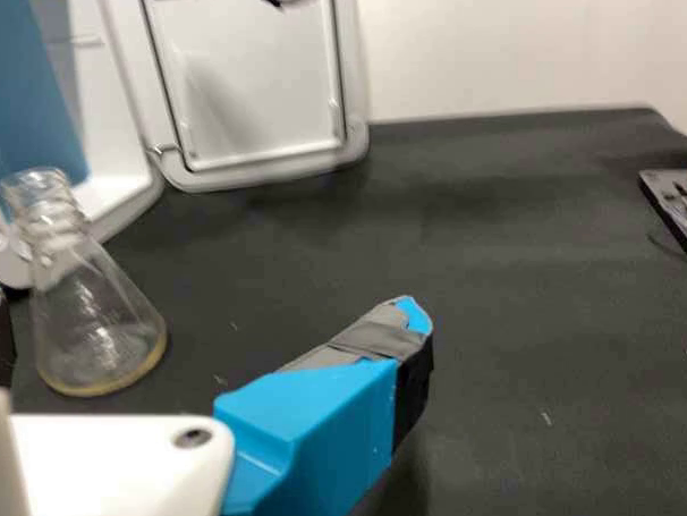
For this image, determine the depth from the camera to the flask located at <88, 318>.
30.6 cm
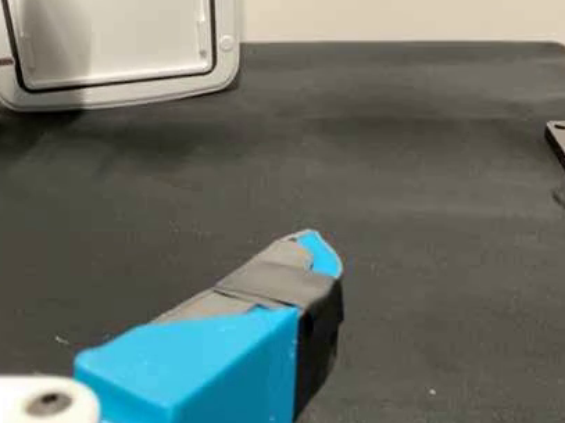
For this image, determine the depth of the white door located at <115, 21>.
62.1 cm
